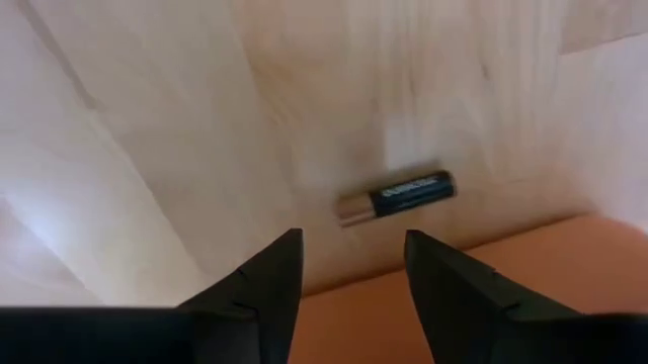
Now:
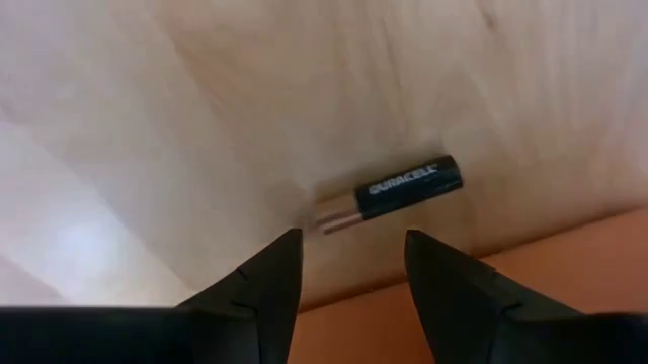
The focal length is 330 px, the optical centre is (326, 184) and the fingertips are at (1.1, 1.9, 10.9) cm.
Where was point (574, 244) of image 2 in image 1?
[532, 244]
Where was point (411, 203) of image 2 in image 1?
[414, 206]
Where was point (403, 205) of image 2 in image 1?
[408, 207]
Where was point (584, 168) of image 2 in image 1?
[543, 186]
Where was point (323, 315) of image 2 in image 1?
[330, 299]
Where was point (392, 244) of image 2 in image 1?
[394, 239]
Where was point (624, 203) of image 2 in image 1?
[567, 212]
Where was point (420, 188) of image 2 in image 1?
[423, 194]
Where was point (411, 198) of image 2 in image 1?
[416, 202]
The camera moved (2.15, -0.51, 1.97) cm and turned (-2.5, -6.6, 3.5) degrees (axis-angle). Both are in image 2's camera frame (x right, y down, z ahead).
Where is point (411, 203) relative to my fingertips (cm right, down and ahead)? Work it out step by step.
In image 1: (414, 206)
Lens distortion: small
Without the rotation = (414, 206) rotated by (2.5, 6.6, -3.5) degrees = (457, 185)
Shift in x = 457 - 411 = 46 px
Pixels from centre = 457 - 326 = 131 px
Depth = (focal length × move right - pixels from centre × move ahead) / shift = (330 × 2.15 - 131 × 1.97) / 46 = (709.5 - 258.07) / 46 = 451.43 / 46 = 9.8 cm
Right of the camera = (x - centre x) × depth / focal length = (411 - 326) × 9.8 / 330 = 2.5 cm
Down from the camera = (y - centre y) × depth / focal length = (203 - 184) × 9.8 / 330 = 0.6 cm
From the fingertips = (right, down, depth) - fingertips = (2.5, 0.6, 9.8) - (1.1, 1.9, 10.9) = (1.4, -1.3, -1.1) cm
Would the fingertips close on that exact spot? maybe
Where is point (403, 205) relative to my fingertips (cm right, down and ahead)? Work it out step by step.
In image 1: (408, 207)
Lens distortion: small
Without the rotation = (408, 207) rotated by (2.5, 6.6, -3.5) degrees = (450, 187)
Shift in x = 450 - 403 = 47 px
Pixels from centre = 450 - 326 = 124 px
Depth = (focal length × move right - pixels from centre × move ahead) / shift = (330 × 2.15 - 124 × 1.97) / 47 = (709.5 - 244.28) / 47 = 465.22 / 47 = 9.9 cm
Right of the camera = (x - centre x) × depth / focal length = (403 - 326) × 9.9 / 330 = 2.3 cm
Down from the camera = (y - centre y) × depth / focal length = (205 - 184) × 9.9 / 330 = 0.6 cm
From the fingertips = (right, down, depth) - fingertips = (2.3, 0.6, 9.9) - (1.1, 1.9, 10.9) = (1.2, -1.3, -1.0) cm
Would the fingertips close on that exact spot? maybe
